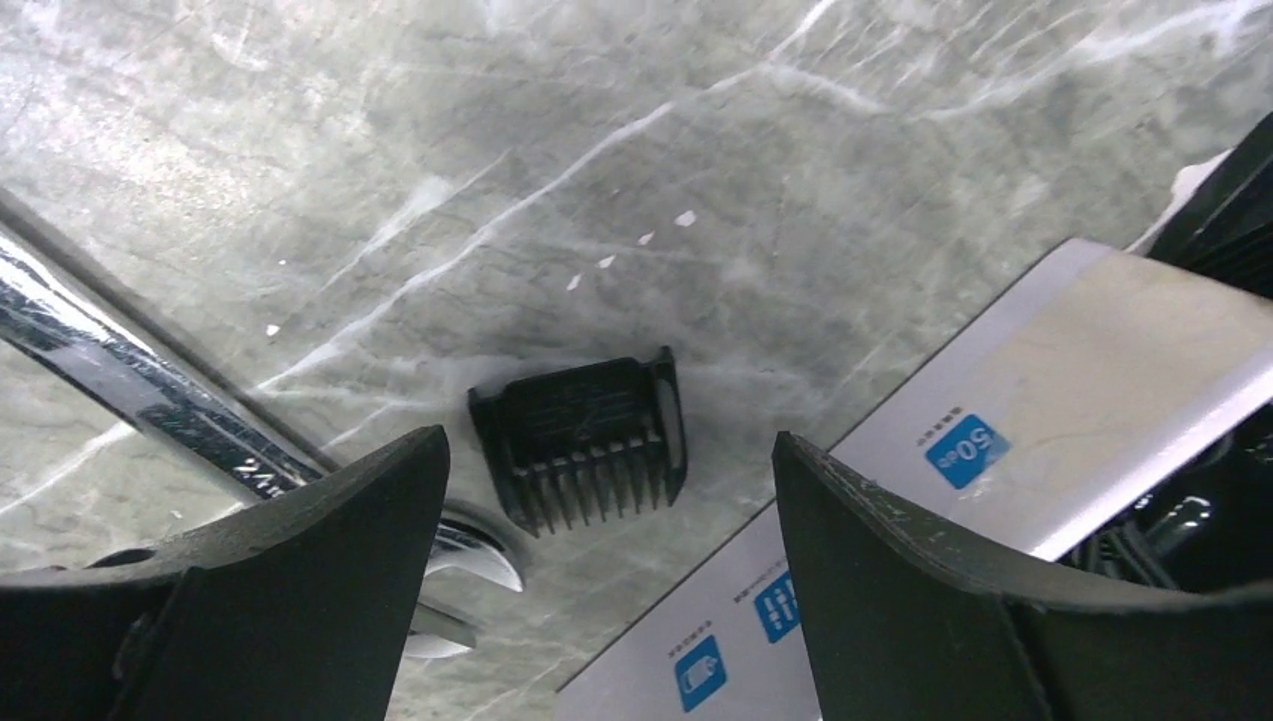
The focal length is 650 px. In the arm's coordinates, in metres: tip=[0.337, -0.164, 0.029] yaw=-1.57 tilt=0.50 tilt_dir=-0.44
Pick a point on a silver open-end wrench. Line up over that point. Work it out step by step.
Silver open-end wrench: pixel (63, 326)
Spot straight below the gripper: (602, 422)
Gap right in the picture ≈ -0.108 m
Gap up in the picture ≈ 0.030 m
Picture right, in the arm's axes = (cos(yaw), sin(yaw)) = (cos(-1.57), sin(-1.57)) = (0.001, -1.000)
Picture up, in the arm's axes = (-sin(yaw), cos(yaw)) = (1.000, 0.001)
Move = gap right × picture right + gap up × picture up = -0.108 × (0.001, -1.000) + 0.030 × (1.000, 0.001) = (0.030, 0.108) m
New position = tip + move = (0.337, -0.164) + (0.030, 0.108) = (0.367, -0.056) m
Distance to move = √(0.030² + 0.108²) = 0.112 m
Lined up before the move (within 0.02 m)? 0.112 ≥ 0.02, so no
